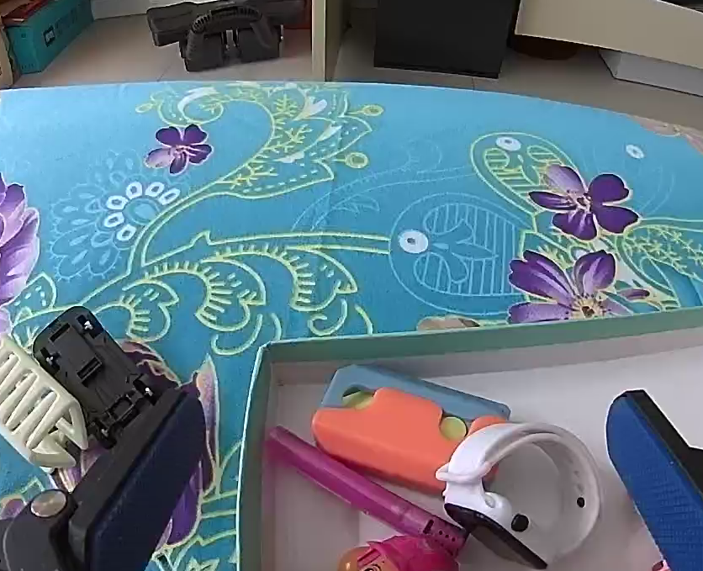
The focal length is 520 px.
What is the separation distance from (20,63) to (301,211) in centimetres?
147.6

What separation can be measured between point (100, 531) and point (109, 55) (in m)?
1.546

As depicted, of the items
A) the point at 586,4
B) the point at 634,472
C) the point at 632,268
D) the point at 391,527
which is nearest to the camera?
the point at 634,472

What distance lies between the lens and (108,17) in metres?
1.442

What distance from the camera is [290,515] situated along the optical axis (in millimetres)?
178

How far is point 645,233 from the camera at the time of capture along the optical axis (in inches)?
10.30

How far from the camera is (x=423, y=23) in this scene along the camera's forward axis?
1.086 meters

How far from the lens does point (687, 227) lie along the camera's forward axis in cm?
26.3

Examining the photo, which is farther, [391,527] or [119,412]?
[119,412]

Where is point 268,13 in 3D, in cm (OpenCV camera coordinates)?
(-20.5, -62.4, 106.5)

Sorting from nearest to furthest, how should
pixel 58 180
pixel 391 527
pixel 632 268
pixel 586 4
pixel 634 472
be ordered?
1. pixel 634 472
2. pixel 391 527
3. pixel 632 268
4. pixel 58 180
5. pixel 586 4

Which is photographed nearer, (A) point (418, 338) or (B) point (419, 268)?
(A) point (418, 338)

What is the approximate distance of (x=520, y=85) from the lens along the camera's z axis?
3.827 ft

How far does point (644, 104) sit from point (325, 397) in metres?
1.351

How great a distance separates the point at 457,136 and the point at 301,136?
9.7cm

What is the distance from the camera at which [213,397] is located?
0.212 metres

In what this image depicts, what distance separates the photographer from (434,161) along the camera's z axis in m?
0.293

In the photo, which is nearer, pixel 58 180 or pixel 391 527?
pixel 391 527

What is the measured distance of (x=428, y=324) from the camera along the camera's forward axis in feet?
0.763

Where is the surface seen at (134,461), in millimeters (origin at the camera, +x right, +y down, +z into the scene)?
(-39, 32, 83)

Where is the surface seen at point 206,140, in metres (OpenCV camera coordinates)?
(-0.092, -0.089, 0.304)

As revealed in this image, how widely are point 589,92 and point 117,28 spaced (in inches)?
56.66

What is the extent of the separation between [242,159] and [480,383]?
186 mm
